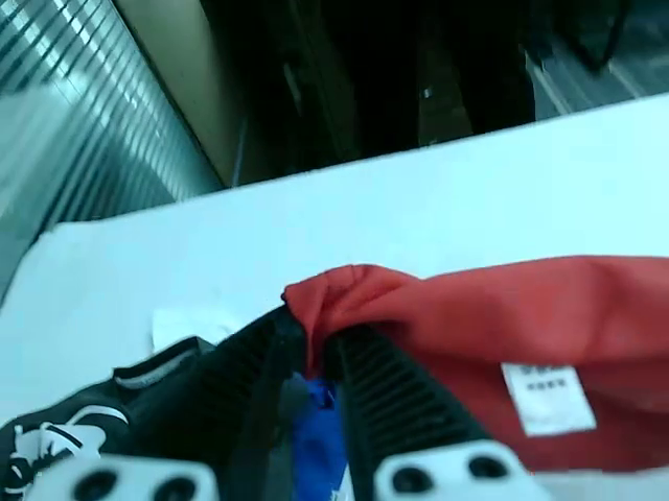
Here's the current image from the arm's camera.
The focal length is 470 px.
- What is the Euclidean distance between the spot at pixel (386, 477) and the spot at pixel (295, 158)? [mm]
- Roughly 1793 millimeters in a straight line.
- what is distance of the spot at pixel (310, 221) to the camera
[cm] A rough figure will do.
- About 56 centimeters from the camera.
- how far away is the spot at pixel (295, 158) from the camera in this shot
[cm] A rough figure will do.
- Roughly 182 centimeters.
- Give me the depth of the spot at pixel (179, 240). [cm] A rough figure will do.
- About 60 centimeters from the camera.
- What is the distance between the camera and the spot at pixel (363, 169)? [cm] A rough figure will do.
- I'd estimate 61 centimeters.
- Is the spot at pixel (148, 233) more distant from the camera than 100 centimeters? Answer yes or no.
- No
